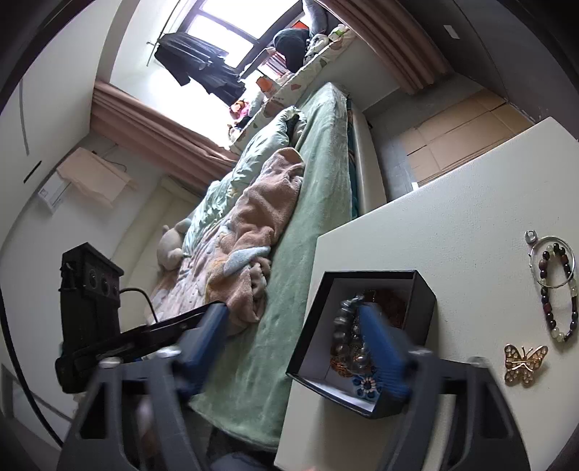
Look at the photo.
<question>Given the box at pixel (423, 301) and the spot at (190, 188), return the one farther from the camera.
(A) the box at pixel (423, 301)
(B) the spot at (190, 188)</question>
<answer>(B)</answer>
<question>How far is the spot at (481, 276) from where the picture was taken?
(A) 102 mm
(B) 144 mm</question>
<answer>(B)</answer>
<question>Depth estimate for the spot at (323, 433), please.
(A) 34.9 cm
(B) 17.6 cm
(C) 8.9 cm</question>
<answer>(B)</answer>
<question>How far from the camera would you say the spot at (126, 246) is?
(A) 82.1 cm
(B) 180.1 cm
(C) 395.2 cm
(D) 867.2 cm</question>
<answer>(B)</answer>
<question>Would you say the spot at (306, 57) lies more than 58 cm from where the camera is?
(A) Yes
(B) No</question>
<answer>(A)</answer>
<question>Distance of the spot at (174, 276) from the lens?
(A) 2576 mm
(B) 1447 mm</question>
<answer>(B)</answer>
